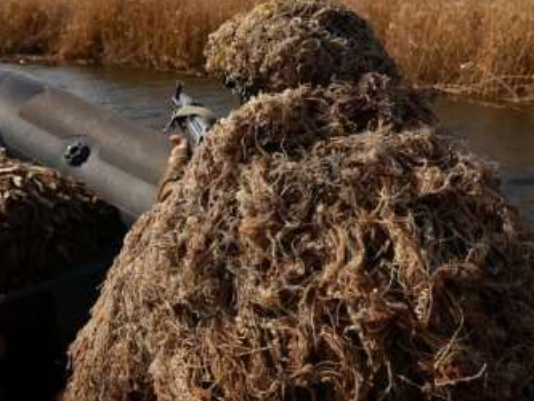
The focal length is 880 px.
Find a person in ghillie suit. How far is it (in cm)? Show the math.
Location: (295, 45)
Edge pixels: (206, 50), (382, 44)
Apparent size = sqrt((382 - 206)^2 + (50 - 44)^2) = 176 px
Real size ≈ 31.9 cm
Depth = focal length * real size / apparent size = 880 * 31.9 / 176 = 159.5 cm
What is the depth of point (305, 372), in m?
1.16
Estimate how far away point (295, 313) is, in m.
1.19
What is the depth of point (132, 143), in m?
2.45
